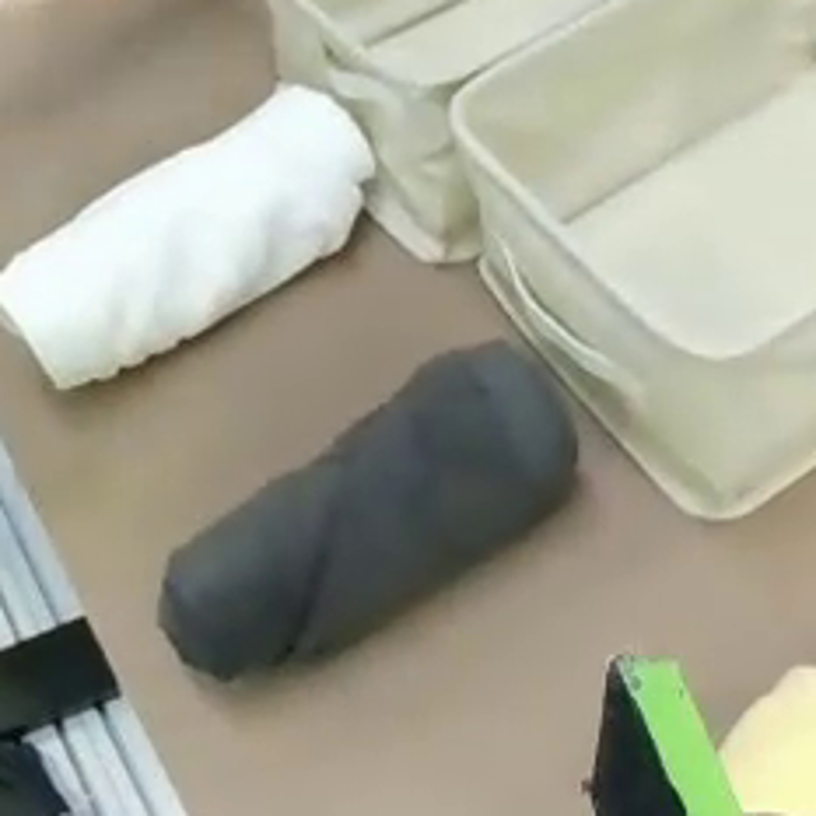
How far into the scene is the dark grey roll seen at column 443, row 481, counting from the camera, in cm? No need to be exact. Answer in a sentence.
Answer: Relative to the camera, the dark grey roll seen at column 443, row 481 sits at a depth of 57 cm.
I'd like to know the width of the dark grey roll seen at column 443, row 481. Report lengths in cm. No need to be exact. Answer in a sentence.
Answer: The dark grey roll seen at column 443, row 481 has a width of 8 cm.
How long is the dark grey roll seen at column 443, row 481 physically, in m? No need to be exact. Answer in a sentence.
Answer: Judging from the image, the dark grey roll seen at column 443, row 481 is about 0.21 m long.
